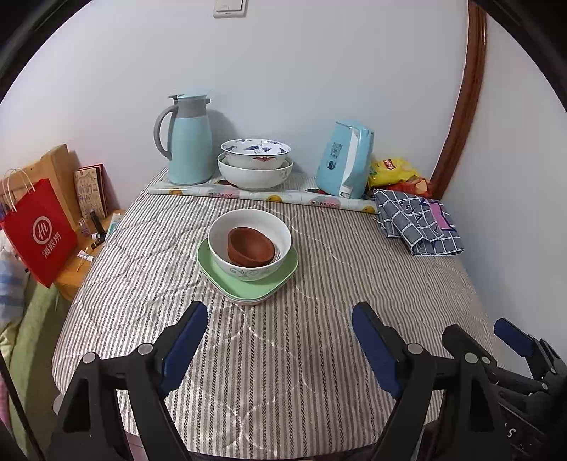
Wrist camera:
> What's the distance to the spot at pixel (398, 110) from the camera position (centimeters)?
51.4 cm
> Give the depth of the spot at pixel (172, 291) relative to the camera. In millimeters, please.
306 mm
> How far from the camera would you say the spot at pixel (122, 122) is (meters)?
0.481 m
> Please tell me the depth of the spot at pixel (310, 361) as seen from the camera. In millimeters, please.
260 mm
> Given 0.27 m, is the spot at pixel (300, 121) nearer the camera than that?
no
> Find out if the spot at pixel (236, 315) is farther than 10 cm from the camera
yes
